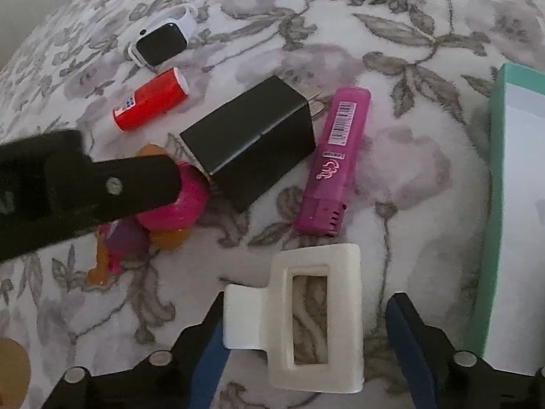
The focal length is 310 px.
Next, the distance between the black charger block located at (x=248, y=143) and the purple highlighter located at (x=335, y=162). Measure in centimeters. Around 4.1 cm.
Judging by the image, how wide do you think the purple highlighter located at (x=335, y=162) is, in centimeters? I'd estimate 2.0 cm.
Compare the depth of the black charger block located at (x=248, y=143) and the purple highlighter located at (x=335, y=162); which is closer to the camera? Pretty sure it's the black charger block.
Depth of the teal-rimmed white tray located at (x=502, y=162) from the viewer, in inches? It's 4.1 in away.
